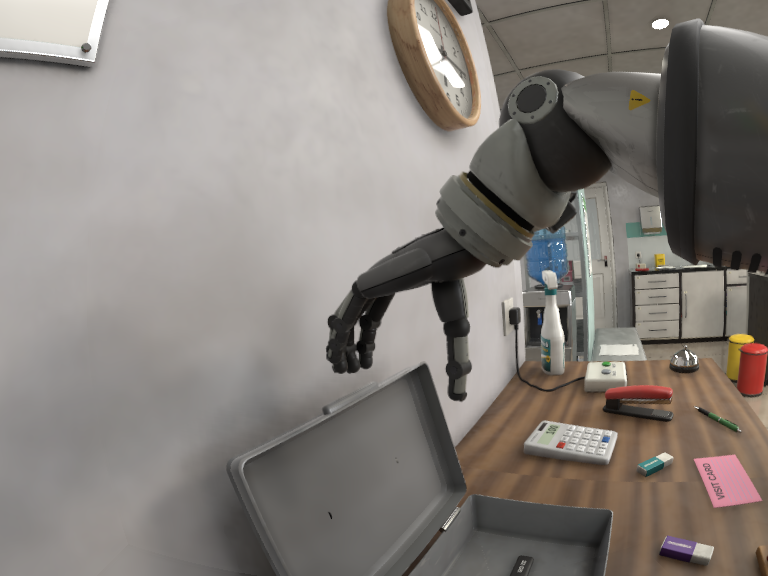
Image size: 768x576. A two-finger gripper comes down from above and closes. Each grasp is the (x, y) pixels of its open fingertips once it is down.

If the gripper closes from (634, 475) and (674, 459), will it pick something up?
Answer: Yes

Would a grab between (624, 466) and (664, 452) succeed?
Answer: No

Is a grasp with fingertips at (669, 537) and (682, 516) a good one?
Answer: No

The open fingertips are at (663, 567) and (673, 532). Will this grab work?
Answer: Yes

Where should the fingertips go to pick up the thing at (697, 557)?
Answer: [[678, 574], [690, 533]]

